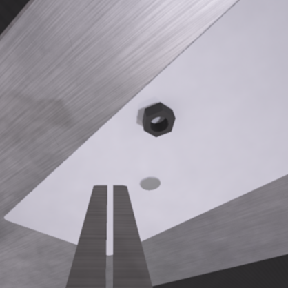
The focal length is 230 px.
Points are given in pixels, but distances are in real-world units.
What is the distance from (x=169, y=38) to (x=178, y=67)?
0.024 m

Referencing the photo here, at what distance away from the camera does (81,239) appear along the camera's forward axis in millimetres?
94

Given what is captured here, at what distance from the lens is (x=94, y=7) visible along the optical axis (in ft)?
0.508

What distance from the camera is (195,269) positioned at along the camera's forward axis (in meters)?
0.510

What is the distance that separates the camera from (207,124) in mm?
232

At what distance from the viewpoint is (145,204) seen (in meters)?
0.314

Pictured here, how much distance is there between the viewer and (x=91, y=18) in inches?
6.24

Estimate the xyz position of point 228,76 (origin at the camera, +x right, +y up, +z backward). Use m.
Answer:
(0.067, 0.054, -0.201)

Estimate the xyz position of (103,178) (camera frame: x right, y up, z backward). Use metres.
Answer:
(-0.050, -0.043, -0.268)

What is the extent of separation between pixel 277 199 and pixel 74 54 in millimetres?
324

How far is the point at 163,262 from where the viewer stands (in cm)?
46.9

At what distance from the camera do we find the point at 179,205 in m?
0.325

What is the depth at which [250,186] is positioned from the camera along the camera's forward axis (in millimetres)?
311

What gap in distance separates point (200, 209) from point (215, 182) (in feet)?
0.202

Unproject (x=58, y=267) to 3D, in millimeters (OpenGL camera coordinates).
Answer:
(-180, -263, -445)
